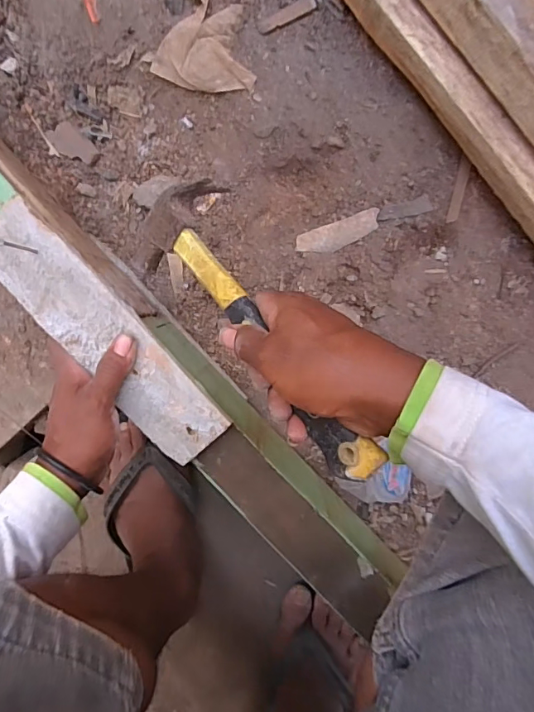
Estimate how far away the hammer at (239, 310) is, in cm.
33.2
